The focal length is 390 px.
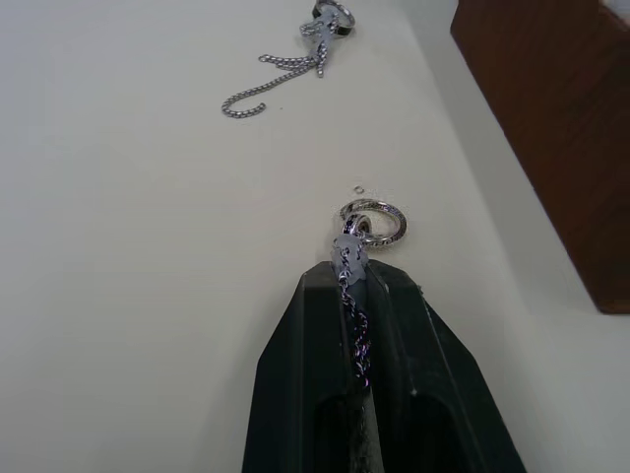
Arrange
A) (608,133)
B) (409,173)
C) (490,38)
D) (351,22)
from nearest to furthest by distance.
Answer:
1. (608,133)
2. (409,173)
3. (490,38)
4. (351,22)

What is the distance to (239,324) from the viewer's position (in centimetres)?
9.7

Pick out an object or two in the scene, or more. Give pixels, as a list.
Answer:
- silver chain (370, 223)

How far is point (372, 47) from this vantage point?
0.20m

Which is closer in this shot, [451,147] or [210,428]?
[210,428]

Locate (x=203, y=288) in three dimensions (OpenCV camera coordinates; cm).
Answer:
(-3.0, 1.4, 10.3)

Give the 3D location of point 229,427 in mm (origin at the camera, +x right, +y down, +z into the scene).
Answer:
(-18, 40, 82)

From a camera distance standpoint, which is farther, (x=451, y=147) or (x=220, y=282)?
(x=451, y=147)

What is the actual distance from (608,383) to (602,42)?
9.2 cm

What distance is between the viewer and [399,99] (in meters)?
0.17

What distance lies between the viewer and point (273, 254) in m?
0.11

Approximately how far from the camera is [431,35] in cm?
20.7

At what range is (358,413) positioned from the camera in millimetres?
79

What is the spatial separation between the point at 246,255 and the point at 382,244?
3.9 centimetres

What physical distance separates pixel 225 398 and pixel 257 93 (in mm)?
123

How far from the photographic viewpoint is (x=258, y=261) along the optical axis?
4.30 inches

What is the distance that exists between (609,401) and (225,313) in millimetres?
95

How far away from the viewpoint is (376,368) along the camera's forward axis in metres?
0.08
